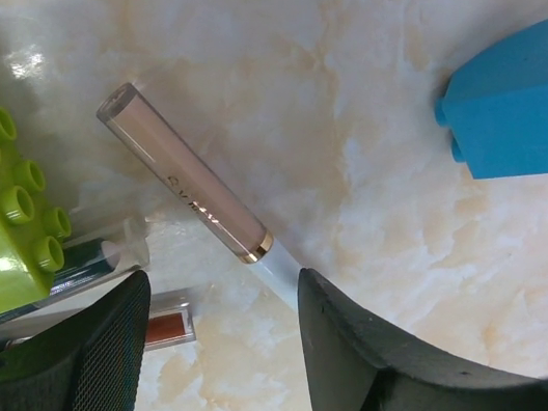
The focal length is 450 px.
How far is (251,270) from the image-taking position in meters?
0.162

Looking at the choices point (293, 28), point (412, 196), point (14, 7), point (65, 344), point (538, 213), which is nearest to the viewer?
point (65, 344)

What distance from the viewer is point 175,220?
0.476 feet

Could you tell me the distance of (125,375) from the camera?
103mm

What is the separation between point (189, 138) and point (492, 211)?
0.391ft

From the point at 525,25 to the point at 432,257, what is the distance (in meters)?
0.085

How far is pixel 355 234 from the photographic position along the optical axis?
16.7 centimetres

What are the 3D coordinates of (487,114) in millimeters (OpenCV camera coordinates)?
(59, -25, 133)

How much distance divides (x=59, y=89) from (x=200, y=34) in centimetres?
4.1

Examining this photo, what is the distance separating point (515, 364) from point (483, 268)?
0.076 metres

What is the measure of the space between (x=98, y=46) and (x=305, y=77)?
0.192 ft

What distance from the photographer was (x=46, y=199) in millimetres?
127

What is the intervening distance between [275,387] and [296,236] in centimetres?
8.1

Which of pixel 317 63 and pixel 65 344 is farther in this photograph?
pixel 317 63

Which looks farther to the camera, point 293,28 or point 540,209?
point 540,209

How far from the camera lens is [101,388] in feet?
0.275

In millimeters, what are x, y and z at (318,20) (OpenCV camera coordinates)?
(12, -51, 127)

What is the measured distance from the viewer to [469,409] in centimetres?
4.9

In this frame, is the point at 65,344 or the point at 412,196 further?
the point at 412,196

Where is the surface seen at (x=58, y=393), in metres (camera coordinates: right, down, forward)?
(-0.031, 0.028, 0.061)

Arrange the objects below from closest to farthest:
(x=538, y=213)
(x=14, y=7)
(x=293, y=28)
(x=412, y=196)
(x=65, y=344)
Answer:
(x=65, y=344) → (x=14, y=7) → (x=293, y=28) → (x=412, y=196) → (x=538, y=213)

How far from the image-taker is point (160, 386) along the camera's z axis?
0.181m

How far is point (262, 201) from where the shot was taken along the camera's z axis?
0.151 m
